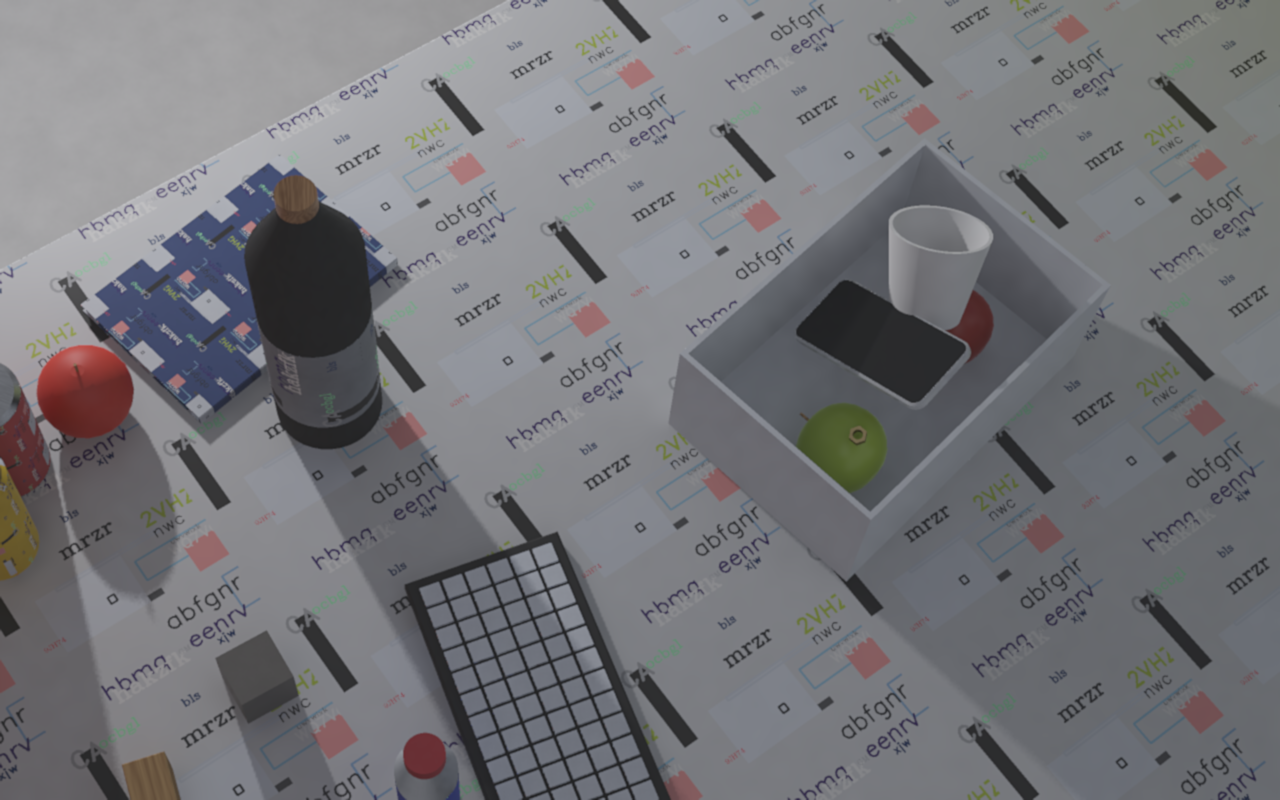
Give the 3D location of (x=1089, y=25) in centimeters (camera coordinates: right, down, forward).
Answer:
(42.9, -35.8, 188.0)

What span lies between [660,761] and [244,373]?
47.3cm

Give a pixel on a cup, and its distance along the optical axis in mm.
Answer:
[934, 272], 1559 mm

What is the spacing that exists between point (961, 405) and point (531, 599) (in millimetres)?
409

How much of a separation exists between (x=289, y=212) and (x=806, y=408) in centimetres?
50.6

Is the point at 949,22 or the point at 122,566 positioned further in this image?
the point at 949,22

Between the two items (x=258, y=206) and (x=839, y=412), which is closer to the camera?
(x=839, y=412)

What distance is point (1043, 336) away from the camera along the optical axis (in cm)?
171.0

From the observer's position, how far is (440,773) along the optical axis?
139.0 cm

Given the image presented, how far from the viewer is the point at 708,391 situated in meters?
1.552

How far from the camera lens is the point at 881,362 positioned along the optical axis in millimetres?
1576

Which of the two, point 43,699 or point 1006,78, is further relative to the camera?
point 1006,78

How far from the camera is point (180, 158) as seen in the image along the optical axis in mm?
2719

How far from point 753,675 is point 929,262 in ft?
1.162

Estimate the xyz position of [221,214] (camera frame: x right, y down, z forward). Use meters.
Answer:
(-0.363, -0.161, 1.707)

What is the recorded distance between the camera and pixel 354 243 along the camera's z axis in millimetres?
1426

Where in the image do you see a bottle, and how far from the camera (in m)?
(315, 317), 1.432 m

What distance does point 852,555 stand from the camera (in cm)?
155.3

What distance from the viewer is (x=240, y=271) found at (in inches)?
66.21
